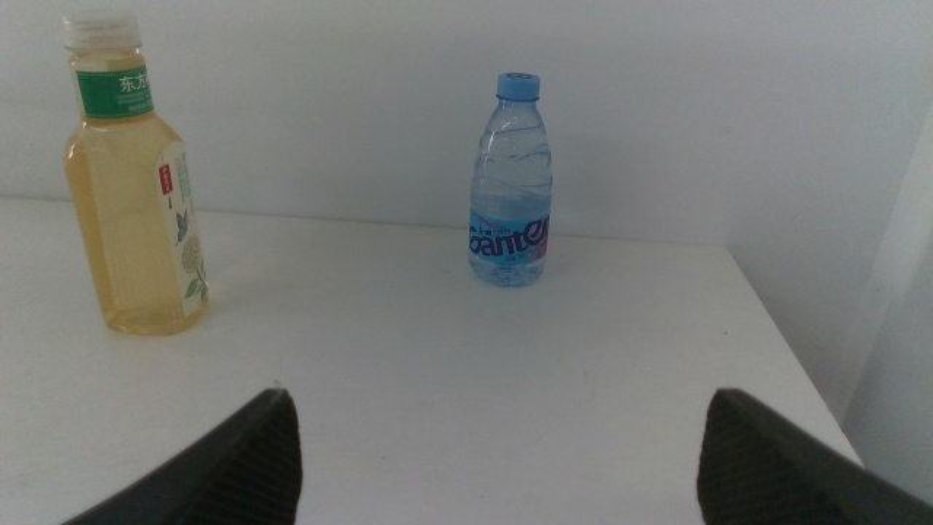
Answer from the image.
Q: Project the fingertip-to-yellow bottle vector onto the approach axis: how long is it?
(a) 29.3 centimeters
(b) 48.3 centimeters
A: a
Q: What is the lateral distance, with direction, from the gripper tips to the yellow bottle?
(a) right by 20.7 centimeters
(b) left by 20.7 centimeters
A: b
